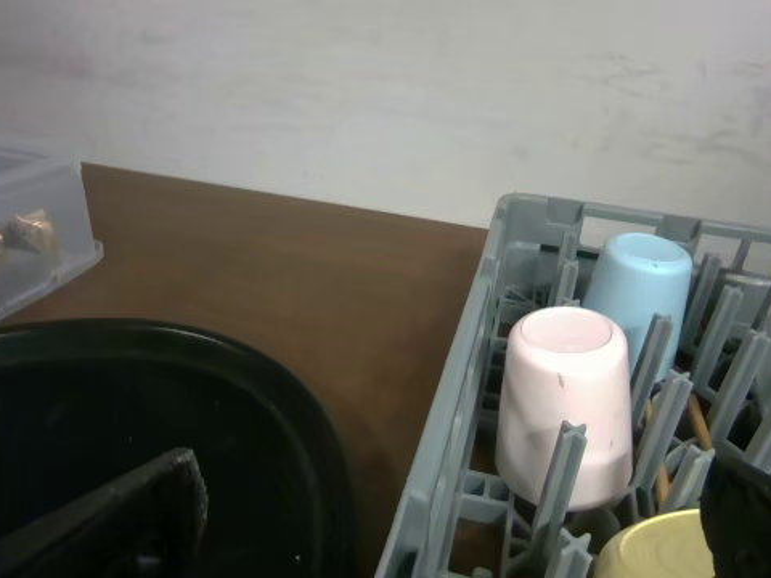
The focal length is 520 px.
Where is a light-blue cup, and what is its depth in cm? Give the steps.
Position in the image: (638, 288)
Edges: (590, 287), (681, 314)
Size in the image = sqrt((681 - 590)**2 + (314 - 287)**2) = 95 px
True size ~ 5.9 cm
Distance from the camera = focal length * true size / size in the image = 520 * 5.9 / 95 = 32.3 cm
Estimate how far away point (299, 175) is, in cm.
66.1
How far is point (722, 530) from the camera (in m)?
0.088
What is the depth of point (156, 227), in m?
0.569
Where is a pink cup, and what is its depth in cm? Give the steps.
Position in the image: (567, 366)
Edges: (500, 408), (628, 408)
Size in the image = 628 - 500 = 128 px
True size ~ 6.3 cm
Distance from the camera = focal length * true size / size in the image = 520 * 6.3 / 128 = 25.6 cm
